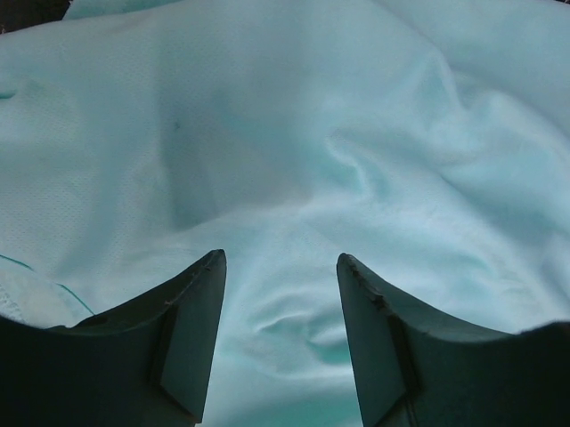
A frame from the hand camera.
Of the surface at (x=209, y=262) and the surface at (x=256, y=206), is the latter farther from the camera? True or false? true
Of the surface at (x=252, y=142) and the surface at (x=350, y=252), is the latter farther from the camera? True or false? true
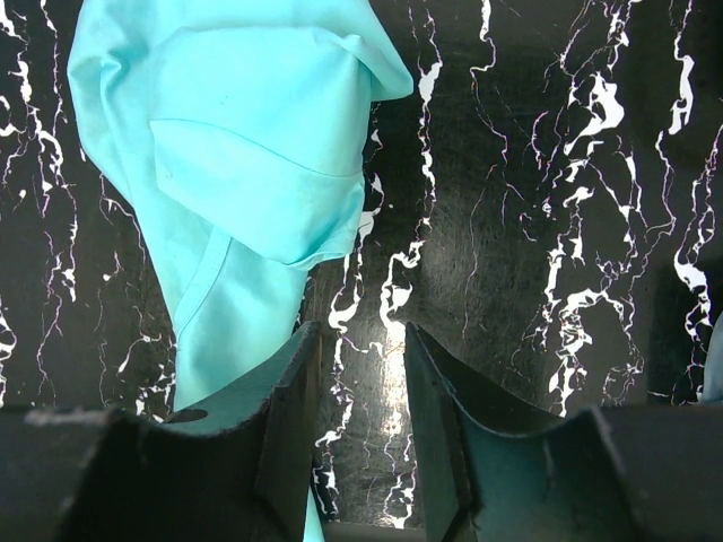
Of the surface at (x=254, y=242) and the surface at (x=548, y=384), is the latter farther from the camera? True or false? true
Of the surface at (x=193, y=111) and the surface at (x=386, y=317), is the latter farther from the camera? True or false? true
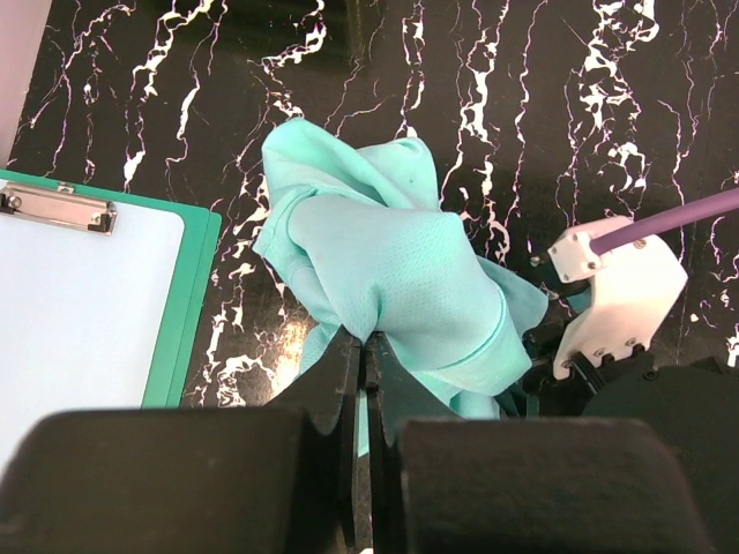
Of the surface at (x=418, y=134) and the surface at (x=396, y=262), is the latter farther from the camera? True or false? false
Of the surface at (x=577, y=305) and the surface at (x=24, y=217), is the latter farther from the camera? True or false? true
